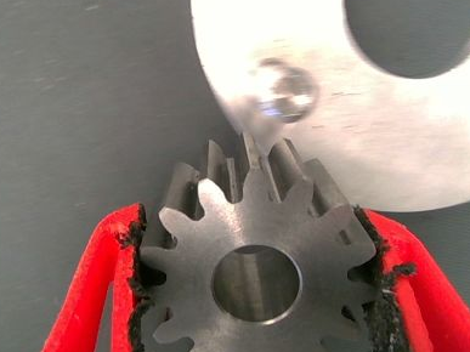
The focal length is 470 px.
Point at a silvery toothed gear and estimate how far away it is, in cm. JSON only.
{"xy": [228, 266], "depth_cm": 9.0}
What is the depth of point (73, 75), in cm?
14.6
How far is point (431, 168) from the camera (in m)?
0.152
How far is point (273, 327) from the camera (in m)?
0.083
